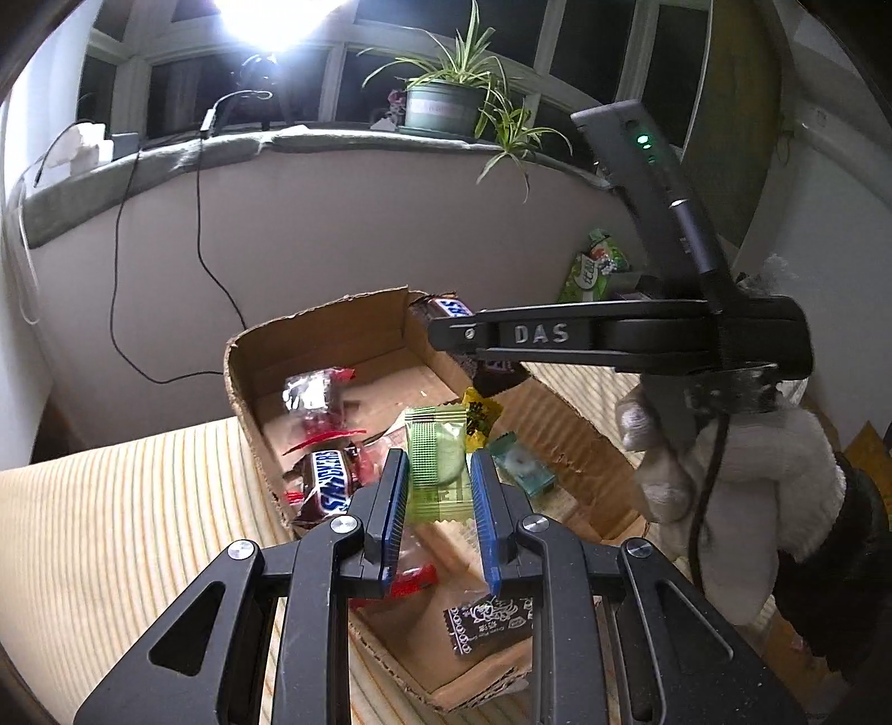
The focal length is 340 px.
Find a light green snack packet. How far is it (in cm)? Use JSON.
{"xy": [435, 458], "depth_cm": 12.2}
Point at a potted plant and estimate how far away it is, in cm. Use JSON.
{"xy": [446, 101], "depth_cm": 44.8}
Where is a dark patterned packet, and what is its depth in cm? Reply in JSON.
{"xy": [491, 622], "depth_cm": 13.8}
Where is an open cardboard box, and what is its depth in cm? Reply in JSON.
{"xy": [313, 341], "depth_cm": 25.7}
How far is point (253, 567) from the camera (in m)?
0.061
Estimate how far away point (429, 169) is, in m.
0.482
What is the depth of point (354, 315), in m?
0.270
